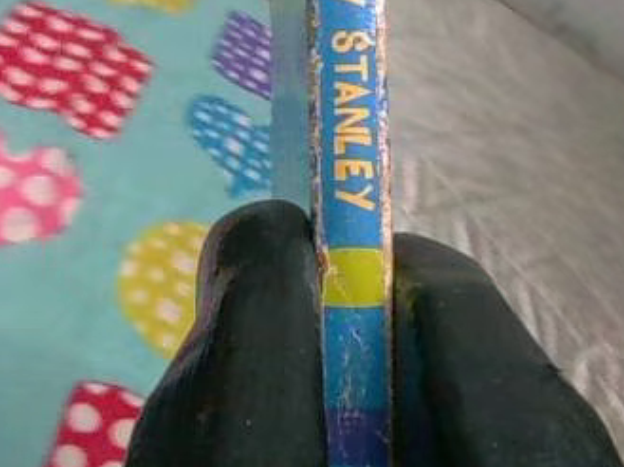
- pixel [101, 74] distance from viewpoint: 26.1 in
- pixel [511, 160] distance from viewpoint: 38.7 in
- pixel [554, 428] distance from viewpoint: 2.5 in
- pixel [167, 397] distance from viewpoint: 2.6 in
- pixel [270, 374] distance from viewpoint: 2.5 in
- pixel [76, 293] distance from viewpoint: 20.1 in
- pixel [539, 410] camera distance: 2.5 in
- point-to-point distance pixel [554, 428]–pixel [270, 374]: 0.9 in
